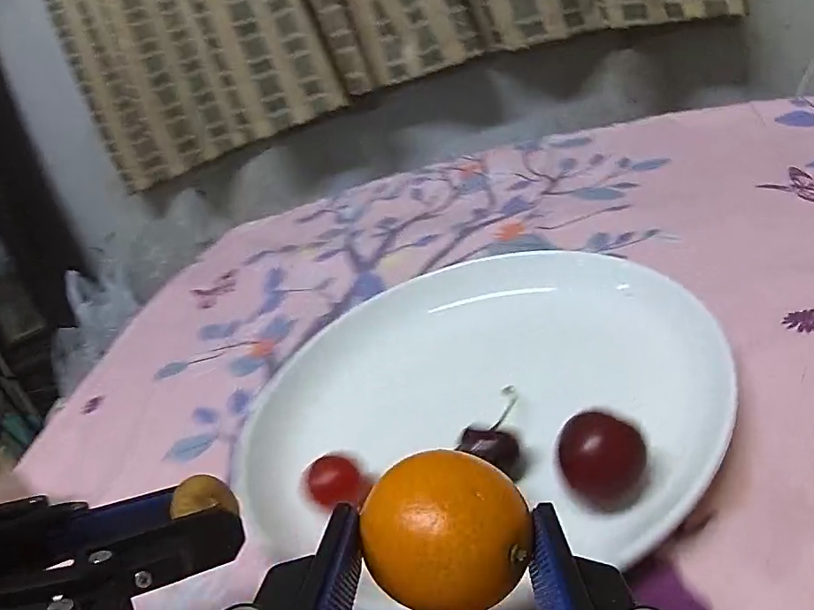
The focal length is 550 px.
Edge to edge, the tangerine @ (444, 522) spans 3.7 centimeters.
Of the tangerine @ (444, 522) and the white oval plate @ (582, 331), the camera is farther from the white oval plate.
